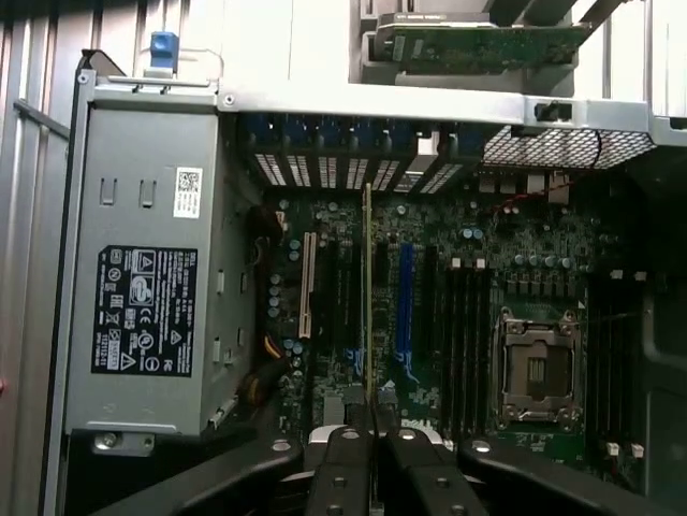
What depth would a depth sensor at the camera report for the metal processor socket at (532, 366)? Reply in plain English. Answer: Looks like 35.7 cm.
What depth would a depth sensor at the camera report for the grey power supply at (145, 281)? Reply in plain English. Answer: Looks like 21.3 cm.
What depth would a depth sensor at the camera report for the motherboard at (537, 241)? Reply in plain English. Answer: Looks like 36.6 cm.
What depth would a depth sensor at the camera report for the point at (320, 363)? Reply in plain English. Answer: Looks like 35.7 cm.
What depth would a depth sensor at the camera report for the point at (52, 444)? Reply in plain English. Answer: Looks like 20.4 cm.
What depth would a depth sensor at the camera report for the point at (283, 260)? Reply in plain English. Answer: Looks like 36.0 cm.
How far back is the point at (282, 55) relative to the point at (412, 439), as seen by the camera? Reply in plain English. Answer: Looks like 28.1 cm.
